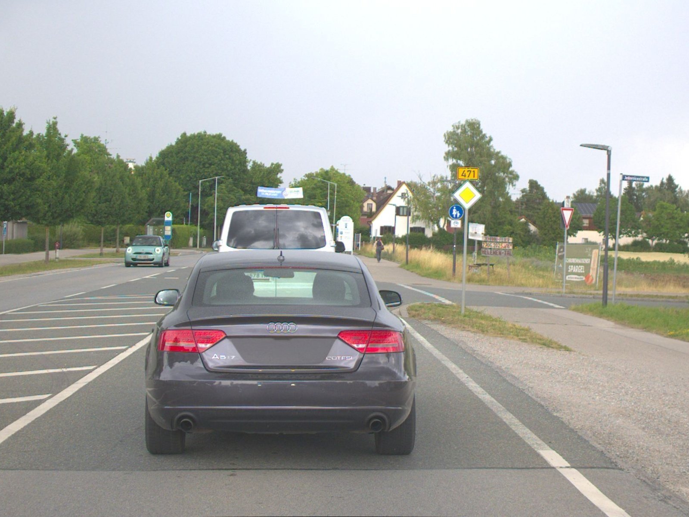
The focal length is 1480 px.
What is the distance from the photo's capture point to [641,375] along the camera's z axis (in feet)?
59.7

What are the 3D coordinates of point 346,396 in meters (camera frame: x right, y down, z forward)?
(0.01, 0.83, 8.95)

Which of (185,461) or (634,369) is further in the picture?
(634,369)

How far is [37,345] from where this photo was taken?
19.5 m

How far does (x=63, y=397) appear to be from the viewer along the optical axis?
13.5 metres

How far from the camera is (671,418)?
13.0 m

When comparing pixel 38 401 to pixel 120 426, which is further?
pixel 38 401

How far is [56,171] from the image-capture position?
65.2 m

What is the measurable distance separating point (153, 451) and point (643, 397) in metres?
6.87

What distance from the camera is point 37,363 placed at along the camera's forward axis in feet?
55.9

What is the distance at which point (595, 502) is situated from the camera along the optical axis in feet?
27.4

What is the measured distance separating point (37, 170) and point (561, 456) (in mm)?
56129

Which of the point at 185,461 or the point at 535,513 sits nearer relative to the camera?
the point at 535,513

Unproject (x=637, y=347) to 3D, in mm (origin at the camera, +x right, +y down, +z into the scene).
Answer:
(4737, 1423, 23907)

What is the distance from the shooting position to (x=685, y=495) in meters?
9.19

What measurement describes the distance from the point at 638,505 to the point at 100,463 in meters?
3.54

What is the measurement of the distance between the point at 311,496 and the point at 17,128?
58.7 metres

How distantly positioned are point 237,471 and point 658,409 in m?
5.72

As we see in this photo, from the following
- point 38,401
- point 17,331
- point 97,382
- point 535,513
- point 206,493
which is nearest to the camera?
point 535,513

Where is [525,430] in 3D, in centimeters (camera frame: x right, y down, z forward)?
(141, 133, 1154)

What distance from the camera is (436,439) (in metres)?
11.0

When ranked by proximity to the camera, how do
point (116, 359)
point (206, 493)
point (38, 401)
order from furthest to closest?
point (116, 359), point (38, 401), point (206, 493)

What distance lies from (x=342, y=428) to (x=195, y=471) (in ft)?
3.50
